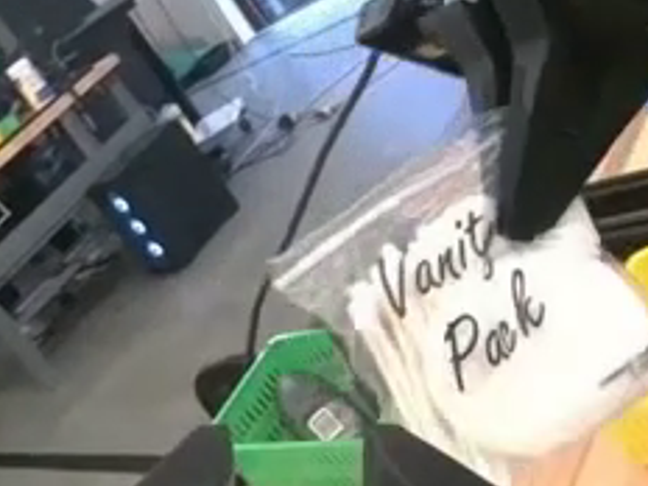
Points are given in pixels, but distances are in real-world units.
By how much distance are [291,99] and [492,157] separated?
4.552m

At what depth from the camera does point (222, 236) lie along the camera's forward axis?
153.93 inches

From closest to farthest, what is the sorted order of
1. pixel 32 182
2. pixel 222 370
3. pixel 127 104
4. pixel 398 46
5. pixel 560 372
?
1. pixel 560 372
2. pixel 398 46
3. pixel 222 370
4. pixel 32 182
5. pixel 127 104

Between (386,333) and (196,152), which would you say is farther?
(196,152)

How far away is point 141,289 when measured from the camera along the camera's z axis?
3.945 metres

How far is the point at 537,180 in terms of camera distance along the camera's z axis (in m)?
0.261

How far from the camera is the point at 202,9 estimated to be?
212.86 inches

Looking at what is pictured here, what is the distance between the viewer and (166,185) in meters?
3.830

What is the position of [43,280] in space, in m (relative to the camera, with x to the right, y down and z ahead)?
(-1.277, 0.170, 3.993)

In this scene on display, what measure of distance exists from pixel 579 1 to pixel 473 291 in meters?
0.082

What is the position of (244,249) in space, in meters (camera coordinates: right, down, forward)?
(-0.326, 0.030, 3.603)

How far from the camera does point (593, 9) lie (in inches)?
9.99

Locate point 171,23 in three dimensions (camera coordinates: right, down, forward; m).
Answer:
(-0.883, -1.249, 5.201)

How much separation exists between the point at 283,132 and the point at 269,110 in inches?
12.58

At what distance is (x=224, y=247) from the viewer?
12.343 ft

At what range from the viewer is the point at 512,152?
0.262 m

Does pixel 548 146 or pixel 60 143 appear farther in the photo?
pixel 60 143

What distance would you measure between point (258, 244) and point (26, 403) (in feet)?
3.813

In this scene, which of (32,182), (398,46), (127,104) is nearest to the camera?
(398,46)

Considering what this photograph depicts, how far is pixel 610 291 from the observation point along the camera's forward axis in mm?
259

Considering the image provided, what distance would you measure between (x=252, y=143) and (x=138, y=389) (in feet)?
6.260

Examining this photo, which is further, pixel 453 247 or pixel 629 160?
pixel 629 160

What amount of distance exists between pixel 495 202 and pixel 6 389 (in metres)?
3.917
